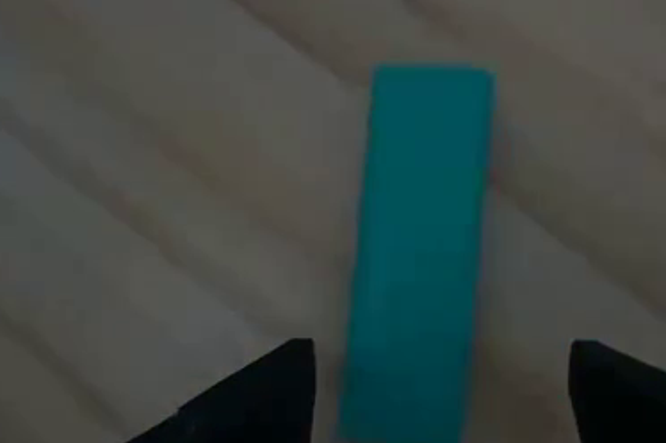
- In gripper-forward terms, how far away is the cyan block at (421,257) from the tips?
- Approximately 0.6 in.
